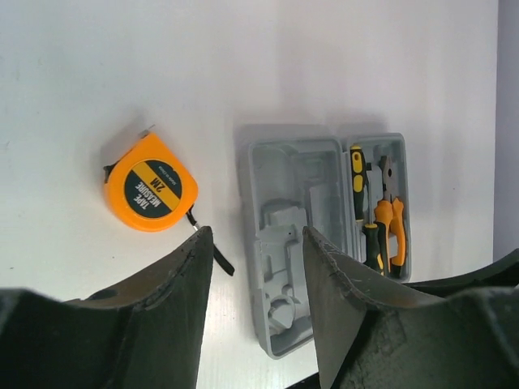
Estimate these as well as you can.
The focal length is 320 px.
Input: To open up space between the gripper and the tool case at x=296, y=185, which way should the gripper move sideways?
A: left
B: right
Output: A
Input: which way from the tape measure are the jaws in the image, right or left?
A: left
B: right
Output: B
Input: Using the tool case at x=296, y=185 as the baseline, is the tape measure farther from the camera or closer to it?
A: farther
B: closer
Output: B
